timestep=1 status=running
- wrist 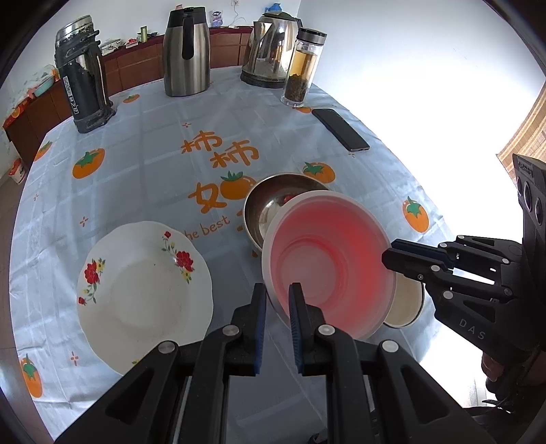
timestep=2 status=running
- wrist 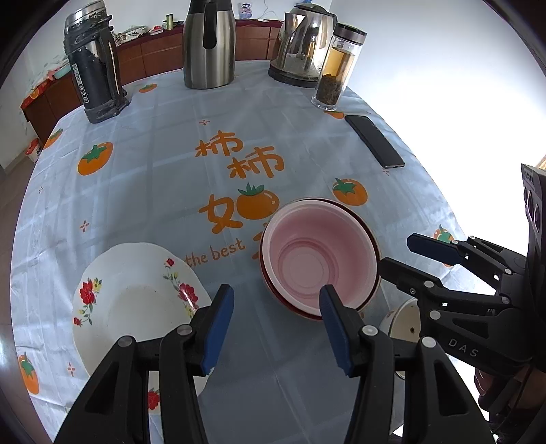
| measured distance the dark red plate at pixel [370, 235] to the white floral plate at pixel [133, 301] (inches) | 10.8 |
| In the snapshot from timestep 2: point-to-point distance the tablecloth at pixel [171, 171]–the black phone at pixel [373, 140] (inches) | 15.8 |
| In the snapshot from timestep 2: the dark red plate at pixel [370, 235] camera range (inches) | 8.4 |
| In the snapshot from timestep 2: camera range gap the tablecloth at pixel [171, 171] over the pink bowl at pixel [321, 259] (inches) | 1.5 |
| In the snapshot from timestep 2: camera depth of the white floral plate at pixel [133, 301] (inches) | 7.3 |
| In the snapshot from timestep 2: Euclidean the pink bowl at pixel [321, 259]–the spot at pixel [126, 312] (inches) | 9.3 |
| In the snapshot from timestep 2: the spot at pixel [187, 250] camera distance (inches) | 9.4 |
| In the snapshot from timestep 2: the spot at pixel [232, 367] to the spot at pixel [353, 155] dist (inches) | 15.3 |
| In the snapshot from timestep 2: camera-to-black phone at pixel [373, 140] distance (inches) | 15.1 |
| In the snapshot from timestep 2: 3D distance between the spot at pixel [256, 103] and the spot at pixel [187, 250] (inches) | 13.6 |
